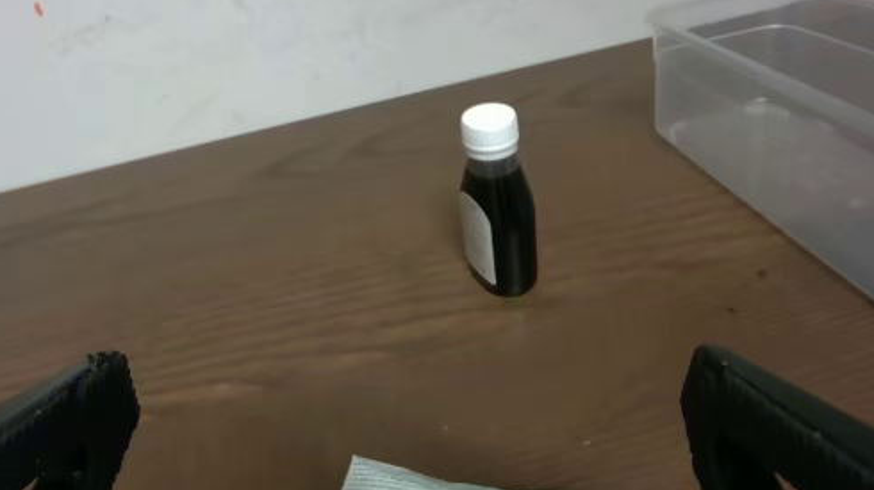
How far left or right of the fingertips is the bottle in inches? 2.1 to the right
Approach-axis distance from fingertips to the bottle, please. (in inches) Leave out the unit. 8.1
